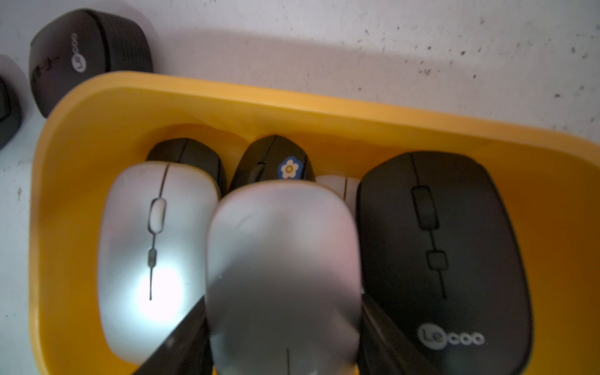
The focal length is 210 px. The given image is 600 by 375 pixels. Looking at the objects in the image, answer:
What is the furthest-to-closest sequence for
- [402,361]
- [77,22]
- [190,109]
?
[77,22] → [190,109] → [402,361]

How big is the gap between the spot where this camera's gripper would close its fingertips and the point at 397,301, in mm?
44

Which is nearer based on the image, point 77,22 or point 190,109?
point 190,109

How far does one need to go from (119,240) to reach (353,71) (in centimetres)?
15.9

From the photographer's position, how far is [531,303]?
0.250ft

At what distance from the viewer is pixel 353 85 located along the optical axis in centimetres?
13.7

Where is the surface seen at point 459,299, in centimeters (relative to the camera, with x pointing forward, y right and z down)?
(7.9, 6.4, 4.0)

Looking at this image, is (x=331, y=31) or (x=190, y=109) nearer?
(x=190, y=109)

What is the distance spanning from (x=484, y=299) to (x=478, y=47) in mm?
133

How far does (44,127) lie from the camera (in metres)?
0.093

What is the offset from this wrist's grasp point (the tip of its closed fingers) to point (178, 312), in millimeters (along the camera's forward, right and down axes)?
(7, -55, 6)

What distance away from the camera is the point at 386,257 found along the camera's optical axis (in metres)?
0.087

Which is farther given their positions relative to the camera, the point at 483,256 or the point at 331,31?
the point at 331,31

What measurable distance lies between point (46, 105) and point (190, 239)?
15.2cm

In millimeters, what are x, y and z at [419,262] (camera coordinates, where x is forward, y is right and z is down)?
(83, 51, 28)

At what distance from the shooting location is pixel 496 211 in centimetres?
8.3

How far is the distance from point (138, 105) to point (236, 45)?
78mm

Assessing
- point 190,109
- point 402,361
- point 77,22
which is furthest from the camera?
point 77,22

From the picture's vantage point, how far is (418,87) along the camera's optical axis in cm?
13.2

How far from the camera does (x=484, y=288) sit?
0.079m

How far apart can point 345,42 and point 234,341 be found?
16.1cm

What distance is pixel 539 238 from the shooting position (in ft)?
0.317

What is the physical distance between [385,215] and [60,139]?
14.9 centimetres

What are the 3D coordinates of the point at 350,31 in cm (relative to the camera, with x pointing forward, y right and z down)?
(13.4, 3.9, -9.3)

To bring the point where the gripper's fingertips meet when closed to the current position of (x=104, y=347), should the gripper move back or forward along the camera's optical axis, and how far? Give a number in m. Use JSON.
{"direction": "forward", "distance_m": 0.024}

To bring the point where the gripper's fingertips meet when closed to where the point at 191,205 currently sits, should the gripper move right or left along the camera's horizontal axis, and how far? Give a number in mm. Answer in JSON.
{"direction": "left", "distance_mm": 50}

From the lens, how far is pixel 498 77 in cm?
12.5
